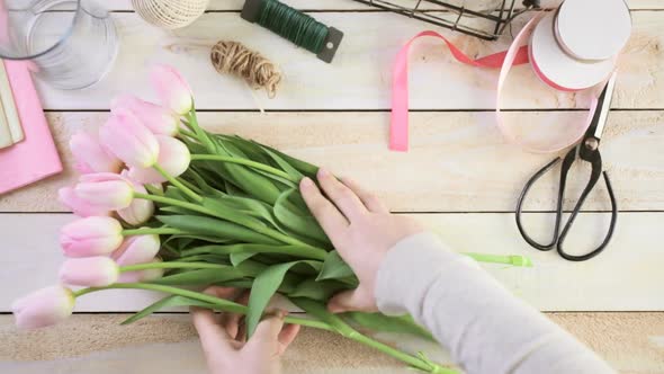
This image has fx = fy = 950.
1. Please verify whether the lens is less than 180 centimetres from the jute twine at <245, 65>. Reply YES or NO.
YES
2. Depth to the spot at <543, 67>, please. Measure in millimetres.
Approximately 980 millimetres.
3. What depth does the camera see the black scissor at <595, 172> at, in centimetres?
I'd say 98.6 centimetres.
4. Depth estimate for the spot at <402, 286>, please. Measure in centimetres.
84.0 centimetres from the camera.
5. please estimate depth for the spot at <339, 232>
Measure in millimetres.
Depth: 905 millimetres.
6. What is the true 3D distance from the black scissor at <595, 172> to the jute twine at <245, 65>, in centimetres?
Looks like 38.1 centimetres.
